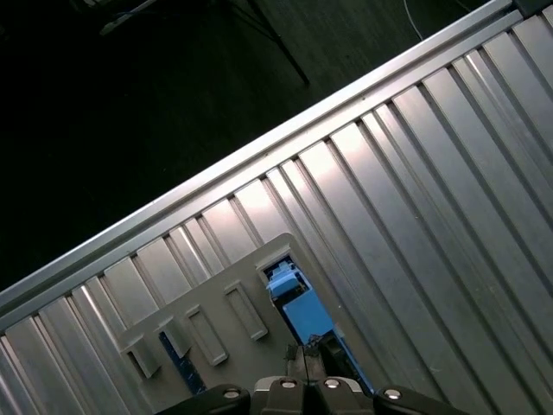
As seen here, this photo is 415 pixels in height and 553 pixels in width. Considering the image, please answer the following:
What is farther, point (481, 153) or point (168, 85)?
point (168, 85)

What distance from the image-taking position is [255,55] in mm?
1209

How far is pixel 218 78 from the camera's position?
1.21 metres

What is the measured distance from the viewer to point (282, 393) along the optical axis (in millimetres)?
106

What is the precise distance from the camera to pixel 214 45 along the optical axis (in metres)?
1.21

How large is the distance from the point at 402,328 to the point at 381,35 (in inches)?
45.82

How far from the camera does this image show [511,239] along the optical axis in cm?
35.9

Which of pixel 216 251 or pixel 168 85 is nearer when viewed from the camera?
pixel 216 251

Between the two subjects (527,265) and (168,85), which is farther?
(168,85)

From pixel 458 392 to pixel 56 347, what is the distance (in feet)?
1.37

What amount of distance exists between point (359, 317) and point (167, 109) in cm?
107.8

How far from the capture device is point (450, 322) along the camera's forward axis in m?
0.35

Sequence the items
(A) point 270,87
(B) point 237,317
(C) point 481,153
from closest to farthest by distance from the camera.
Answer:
1. (B) point 237,317
2. (C) point 481,153
3. (A) point 270,87

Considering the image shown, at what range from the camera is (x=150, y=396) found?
342 millimetres

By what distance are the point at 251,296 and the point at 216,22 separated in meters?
1.18

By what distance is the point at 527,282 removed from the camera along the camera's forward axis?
356mm

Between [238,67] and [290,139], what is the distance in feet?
3.15

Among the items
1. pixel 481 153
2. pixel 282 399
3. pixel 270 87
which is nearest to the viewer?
pixel 282 399

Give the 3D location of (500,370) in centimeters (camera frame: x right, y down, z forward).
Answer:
(23.3, 16.5, 35.1)

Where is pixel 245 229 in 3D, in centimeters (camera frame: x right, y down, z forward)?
(-3.2, 1.9, 35.9)

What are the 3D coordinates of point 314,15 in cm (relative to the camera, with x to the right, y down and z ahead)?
(13.8, -70.1, 121.9)

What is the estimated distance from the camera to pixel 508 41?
37.2cm

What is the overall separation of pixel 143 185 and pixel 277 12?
2.562 feet
